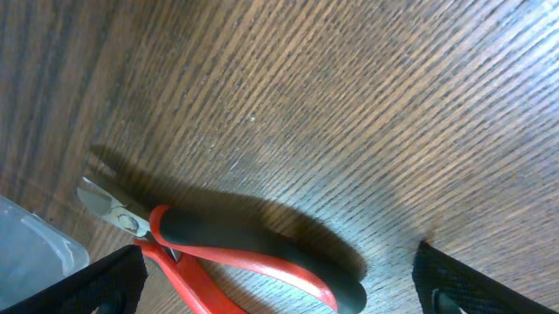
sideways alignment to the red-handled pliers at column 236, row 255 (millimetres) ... left by 13
